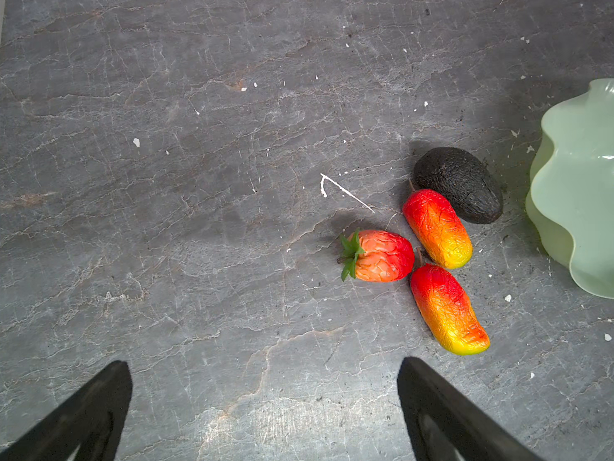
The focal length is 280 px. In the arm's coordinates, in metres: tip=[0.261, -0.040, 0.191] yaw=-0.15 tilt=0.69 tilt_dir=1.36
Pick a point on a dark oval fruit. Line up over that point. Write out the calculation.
Dark oval fruit: at (450, 172)
Going straight down, the gripper lands at: (252, 321)
Gap right in the picture ~ 0.200 m
Gap up in the picture ~ 0.136 m
Picture right, in the arm's axes = (cos(yaw), sin(yaw)) = (cos(-0.15), sin(-0.15)) = (0.989, -0.149)
Picture up, in the arm's axes = (-sin(yaw), cos(yaw)) = (0.149, 0.989)
Move = gap right * picture right + gap up * picture up = 0.200 * (0.989, -0.149) + 0.136 * (0.149, 0.989) = (0.218, 0.105) m
Target = tip + move = (0.261, -0.040) + (0.218, 0.105) = (0.479, 0.065) m
Distance to move = sqrt(0.218**2 + 0.105**2) = 0.242 m
Lined up before moving (within 0.02 m)? 0.242 >= 0.02, so no
